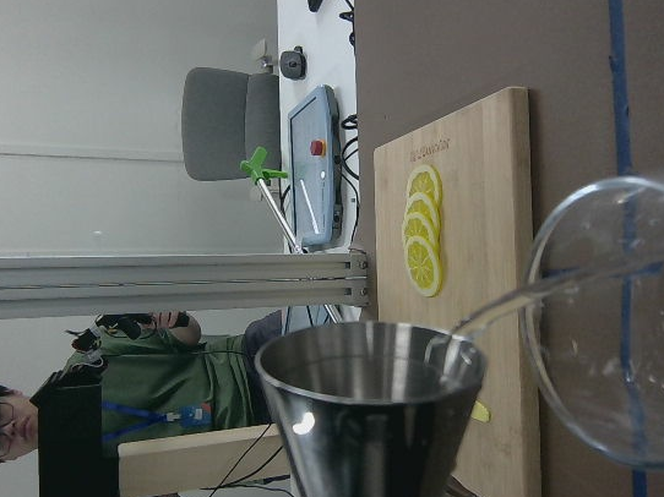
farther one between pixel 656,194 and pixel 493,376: pixel 493,376
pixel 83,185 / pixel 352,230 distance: 1.8 m
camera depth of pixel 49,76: 2.4 m
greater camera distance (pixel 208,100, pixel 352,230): pixel 208,100
